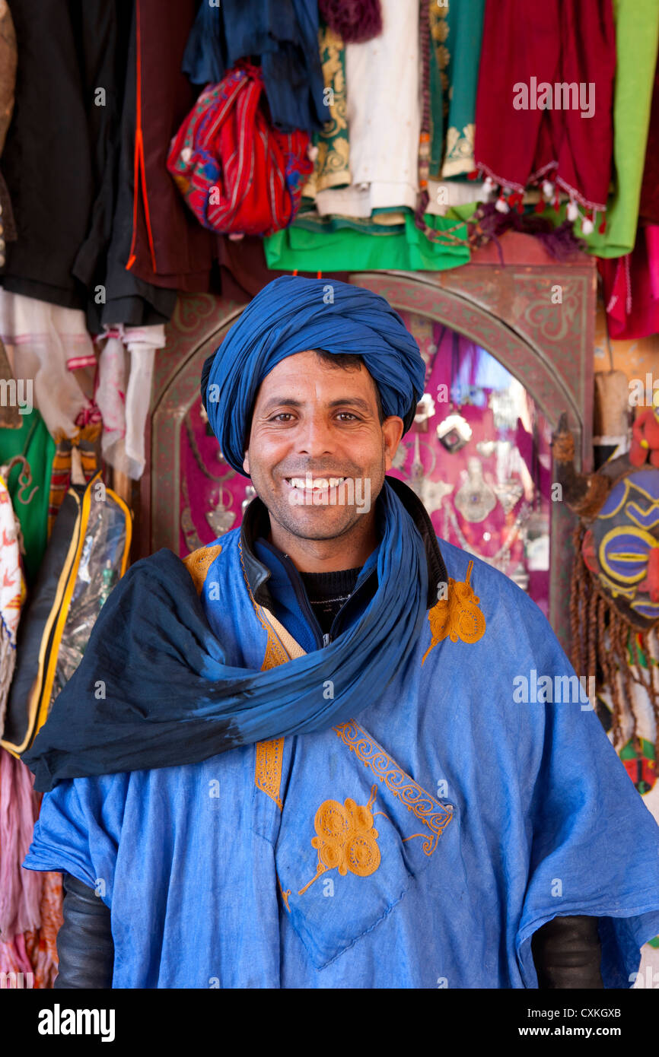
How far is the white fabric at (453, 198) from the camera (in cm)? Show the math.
Edges: (429, 196), (487, 198)
Actual size ~ 17.1 cm
Size in pixels = sqrt((487 - 429)**2 + (198 - 196)**2) = 58 px
Focal length ~ 860 px
Distance = focal length * actual size / size in pixels = 860 * 17.1 / 58 = 253.6 cm
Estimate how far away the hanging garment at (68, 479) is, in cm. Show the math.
Edges: (99, 419), (48, 534)
Actual size ~ 35.9 cm
Size in pixels = sqrt((99 - 48)**2 + (534 - 419)**2) = 126 px
Distance = focal length * actual size / size in pixels = 860 * 35.9 / 126 = 245.0 cm
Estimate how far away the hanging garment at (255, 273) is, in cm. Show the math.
Edges: (219, 270), (349, 274)
Actual size ~ 38.6 cm
Size in pixels = sqrt((349 - 219)**2 + (274 - 270)**2) = 130 px
Distance = focal length * actual size / size in pixels = 860 * 38.6 / 130 = 255.4 cm
